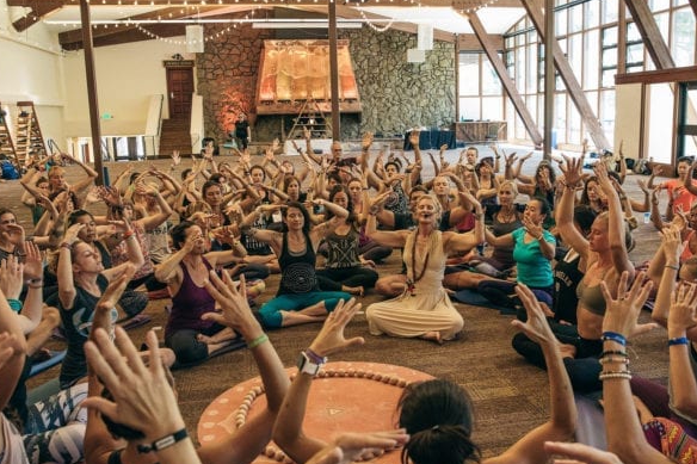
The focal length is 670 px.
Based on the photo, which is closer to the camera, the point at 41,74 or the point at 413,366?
the point at 413,366

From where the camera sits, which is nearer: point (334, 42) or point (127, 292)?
point (127, 292)

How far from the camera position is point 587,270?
153 inches

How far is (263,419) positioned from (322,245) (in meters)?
4.77

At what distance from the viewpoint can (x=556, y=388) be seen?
5.60ft

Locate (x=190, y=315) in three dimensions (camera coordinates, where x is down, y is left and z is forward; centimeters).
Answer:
(56, 105, 454)

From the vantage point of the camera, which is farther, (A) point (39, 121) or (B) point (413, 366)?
(A) point (39, 121)

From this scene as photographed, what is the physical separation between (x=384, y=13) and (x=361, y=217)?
57.3 ft

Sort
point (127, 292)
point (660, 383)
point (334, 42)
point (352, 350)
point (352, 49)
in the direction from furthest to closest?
point (352, 49) → point (334, 42) → point (127, 292) → point (352, 350) → point (660, 383)

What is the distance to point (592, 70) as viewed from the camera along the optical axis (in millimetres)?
19195

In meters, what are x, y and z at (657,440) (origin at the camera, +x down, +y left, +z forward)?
(0.78, -1.14, 2.44)

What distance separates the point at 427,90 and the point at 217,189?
1814cm

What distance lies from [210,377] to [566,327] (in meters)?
2.21

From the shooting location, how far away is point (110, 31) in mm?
21115

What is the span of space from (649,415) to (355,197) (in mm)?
4052

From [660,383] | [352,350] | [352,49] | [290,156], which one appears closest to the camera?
[660,383]

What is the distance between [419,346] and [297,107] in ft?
58.4

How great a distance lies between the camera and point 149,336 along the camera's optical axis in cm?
125

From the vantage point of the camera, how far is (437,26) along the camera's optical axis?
74.7 ft

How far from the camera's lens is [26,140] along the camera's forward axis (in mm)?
17605

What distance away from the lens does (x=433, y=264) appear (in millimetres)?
4772

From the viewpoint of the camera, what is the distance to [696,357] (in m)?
2.73

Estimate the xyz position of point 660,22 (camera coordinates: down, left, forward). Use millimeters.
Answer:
(-4912, -7295, 15398)
